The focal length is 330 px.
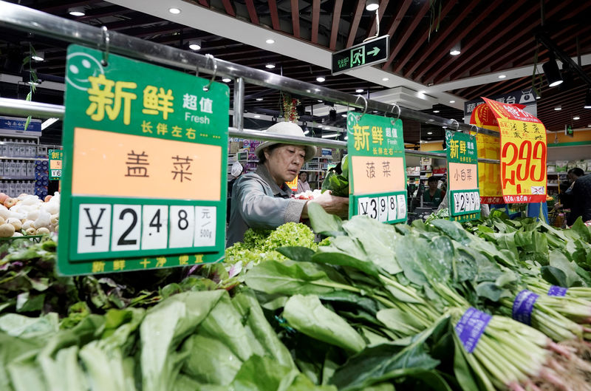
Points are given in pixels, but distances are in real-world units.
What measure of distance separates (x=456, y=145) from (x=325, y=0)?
4480 mm

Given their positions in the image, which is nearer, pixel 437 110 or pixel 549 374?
pixel 549 374

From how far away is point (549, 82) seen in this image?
4.64 meters

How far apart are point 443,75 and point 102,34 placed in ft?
26.0

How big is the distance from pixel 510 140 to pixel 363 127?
1.34m

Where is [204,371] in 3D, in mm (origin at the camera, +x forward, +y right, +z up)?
(615, -168, -323)

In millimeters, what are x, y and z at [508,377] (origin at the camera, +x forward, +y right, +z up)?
(585, 373, -318)

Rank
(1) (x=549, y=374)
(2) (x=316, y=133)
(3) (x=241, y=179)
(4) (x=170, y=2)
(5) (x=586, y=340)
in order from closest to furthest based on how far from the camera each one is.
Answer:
(1) (x=549, y=374) < (5) (x=586, y=340) < (3) (x=241, y=179) < (4) (x=170, y=2) < (2) (x=316, y=133)

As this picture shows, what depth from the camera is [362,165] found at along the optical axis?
1.21 metres

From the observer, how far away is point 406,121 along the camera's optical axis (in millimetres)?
10750

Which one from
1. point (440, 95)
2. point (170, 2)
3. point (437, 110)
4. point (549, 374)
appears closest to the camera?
point (549, 374)

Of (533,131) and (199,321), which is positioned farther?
(533,131)

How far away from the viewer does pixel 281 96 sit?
304 inches

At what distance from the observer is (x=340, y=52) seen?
457cm

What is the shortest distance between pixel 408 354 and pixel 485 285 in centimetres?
31

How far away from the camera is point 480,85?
26.3 ft

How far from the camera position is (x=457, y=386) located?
63 cm

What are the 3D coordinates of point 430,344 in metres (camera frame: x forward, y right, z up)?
(0.67, 0.27, -0.30)

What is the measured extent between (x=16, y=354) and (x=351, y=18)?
5.71 meters

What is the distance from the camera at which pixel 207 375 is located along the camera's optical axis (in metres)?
0.61

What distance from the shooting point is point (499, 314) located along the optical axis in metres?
0.80

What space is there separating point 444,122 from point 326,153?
8606 mm

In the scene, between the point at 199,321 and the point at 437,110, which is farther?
the point at 437,110
